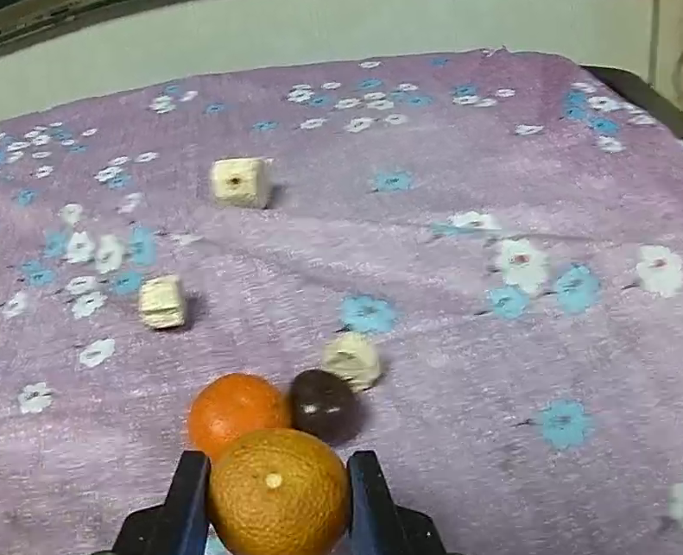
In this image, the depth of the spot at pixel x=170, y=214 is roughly 29.2 cm.
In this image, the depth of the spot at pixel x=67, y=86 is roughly 118.1 cm.
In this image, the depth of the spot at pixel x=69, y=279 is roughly 26.6 cm.
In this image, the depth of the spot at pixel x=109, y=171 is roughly 39.7 cm.
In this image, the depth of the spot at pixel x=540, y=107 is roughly 37.7 cm.
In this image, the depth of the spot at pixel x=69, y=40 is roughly 111.0 cm.
